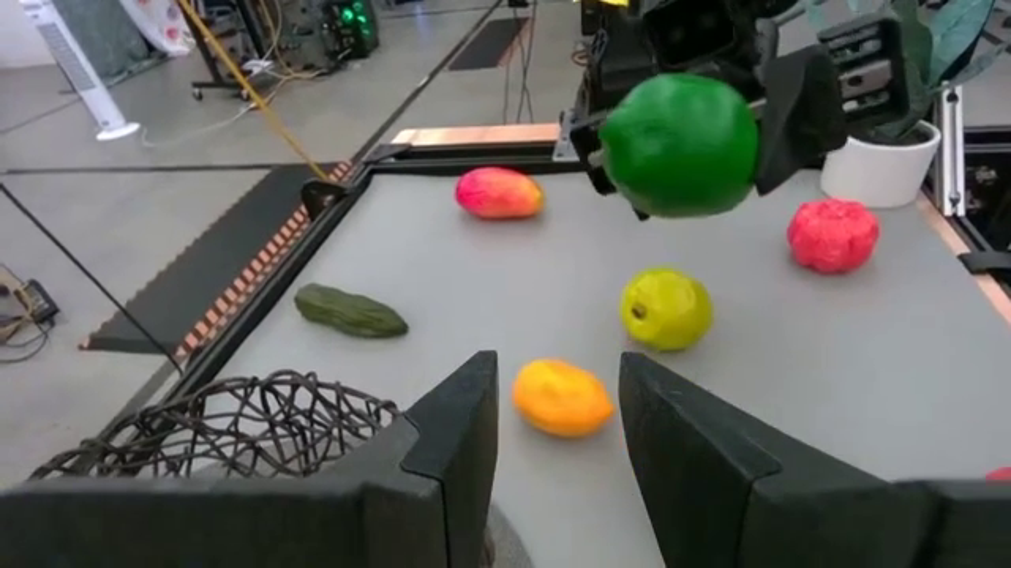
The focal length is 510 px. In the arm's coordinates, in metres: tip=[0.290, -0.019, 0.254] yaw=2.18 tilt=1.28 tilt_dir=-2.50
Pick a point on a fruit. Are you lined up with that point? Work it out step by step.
Fruit: pixel (665, 298)
Going straight down, the gripper lands: below the picture
Gap right in the picture ≈ 0.097 m
Gap up in the picture ≈ 0.249 m
Picture right, in the arm's axes = (cos(yaw), sin(yaw)) = (cos(2.18), sin(2.18)) = (-0.572, 0.820)
Picture up, in the arm's axes = (-sin(yaw), cos(yaw)) = (-0.820, -0.572)
Move = gap right × picture right + gap up × picture up = 0.097 × (-0.572, 0.820) + 0.249 × (-0.820, -0.572) = (-0.260, -0.063) m
New position = tip + move = (0.290, -0.019) + (-0.260, -0.063) = (0.030, -0.082) m
Length of the move = √((-0.260)² + (-0.063)²) = 0.268 m
Lined up (within 0.02 m)? 0.268 ≥ 0.02, so no
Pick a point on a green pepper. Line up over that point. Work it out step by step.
Green pepper: pixel (680, 131)
Going straight down, the gripper lands: below the picture
Gap right in the picture ≈ 0.064 m
Gap up in the picture ≈ 0.144 m
Picture right, in the arm's axes = (cos(yaw), sin(yaw)) = (cos(2.18), sin(2.18)) = (-0.572, 0.820)
Picture up, in the arm's axes = (-sin(yaw), cos(yaw)) = (-0.820, -0.572)
Move = gap right × picture right + gap up × picture up = 0.064 × (-0.572, 0.820) + 0.144 × (-0.820, -0.572) = (-0.155, -0.030) m
New position = tip + move = (0.290, -0.019) + (-0.155, -0.030) = (0.135, -0.049) m
Length of the move = √((-0.155)² + (-0.030)²) = 0.158 m
Already lined up (within 0.02 m)? 0.158 ≥ 0.02, so no
